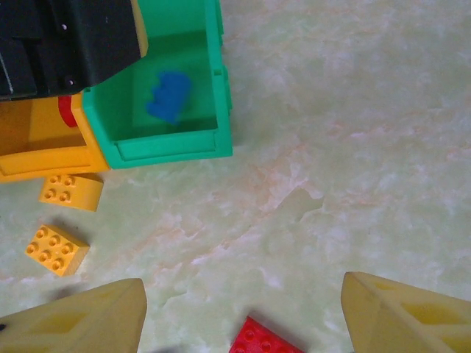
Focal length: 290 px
**Gripper's leading side when heading for the blue lego at pixel 171,95, camera view: left or right?**
Left.

**Drag the orange bin at pixel 32,152 horizontally toward the nearest side edge of the frame. Which of its sides is at the front, right or left?**
Left.

